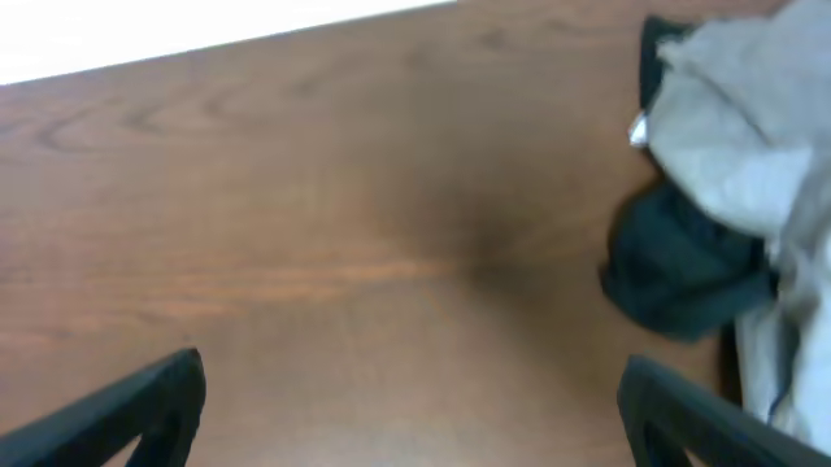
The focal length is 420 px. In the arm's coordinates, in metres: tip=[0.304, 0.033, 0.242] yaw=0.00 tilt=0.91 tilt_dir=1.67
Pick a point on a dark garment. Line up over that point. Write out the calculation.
Dark garment: pixel (675, 279)
Going straight down, the gripper lands at: (454, 428)
Gap right in the image ≈ 0.178 m
Gap up in the image ≈ 0.105 m
Image right, in the arm's axes = (cos(yaw), sin(yaw)) = (cos(0.00), sin(0.00)) = (1.000, 0.000)
Image up, in the arm's axes = (-sin(yaw), cos(yaw)) = (0.000, 1.000)
Move = gap right × image right + gap up × image up = 0.178 × (1.000, 0.000) + 0.105 × (0.000, 1.000) = (0.178, 0.105) m
Target = tip + move = (0.304, 0.033) + (0.178, 0.105) = (0.482, 0.138) m
Length of the move = √(0.178² + 0.105²) = 0.207 m
Lined up before the move (within 0.02 m)? 0.207 ≥ 0.02, so no
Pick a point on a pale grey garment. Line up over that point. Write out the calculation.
Pale grey garment: pixel (740, 130)
Going straight down, the gripper lands at: (454, 428)
Gap right in the image ≈ 0.238 m
Gap up in the image ≈ 0.212 m
Image right, in the arm's axes = (cos(yaw), sin(yaw)) = (cos(0.00), sin(0.00)) = (1.000, 0.000)
Image up, in the arm's axes = (-sin(yaw), cos(yaw)) = (0.000, 1.000)
Move = gap right × image right + gap up × image up = 0.238 × (1.000, 0.000) + 0.212 × (0.000, 1.000) = (0.238, 0.212) m
Target = tip + move = (0.304, 0.033) + (0.238, 0.212) = (0.542, 0.245) m
Length of the move = √(0.238² + 0.212²) = 0.319 m
Lined up before the move (within 0.02 m)? 0.319 ≥ 0.02, so no
